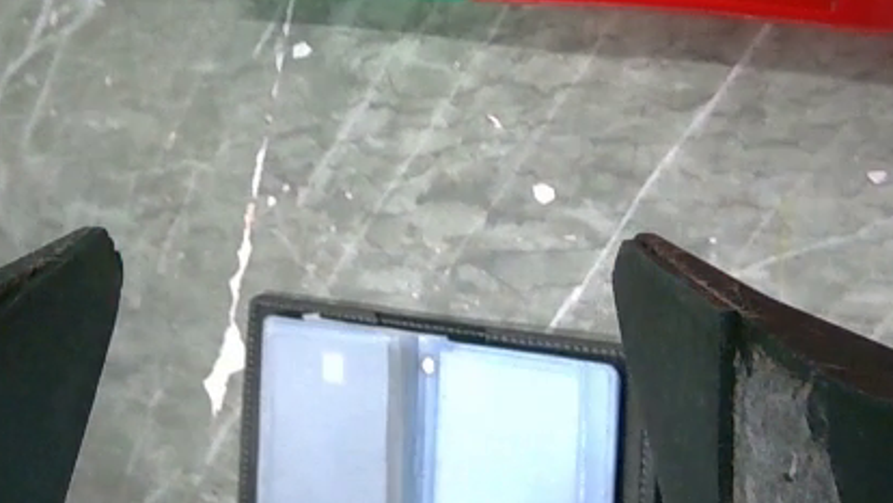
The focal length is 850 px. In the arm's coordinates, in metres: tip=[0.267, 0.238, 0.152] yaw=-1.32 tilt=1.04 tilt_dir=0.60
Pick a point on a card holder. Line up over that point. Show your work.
Card holder: at (436, 478)
Spot straight below the gripper: (608, 223)
Offset right in the picture ≈ -0.056 m
Offset up in the picture ≈ -0.087 m
Picture right, in the arm's axes = (cos(yaw), sin(yaw)) = (cos(-1.32), sin(-1.32)) = (0.248, -0.969)
Picture up, in the arm's axes = (-sin(yaw), cos(yaw)) = (0.969, 0.248)
Move = offset right × picture right + offset up × picture up = -0.056 × (0.248, -0.969) + (-0.087) × (0.969, 0.248) = (-0.098, 0.033) m
Target = tip + move = (0.267, 0.238) + (-0.098, 0.033) = (0.169, 0.271) m
Length of the move = √((-0.098)² + 0.033²) = 0.103 m
Lined up before moving (within 0.02 m)? 0.103 ≥ 0.02, so no
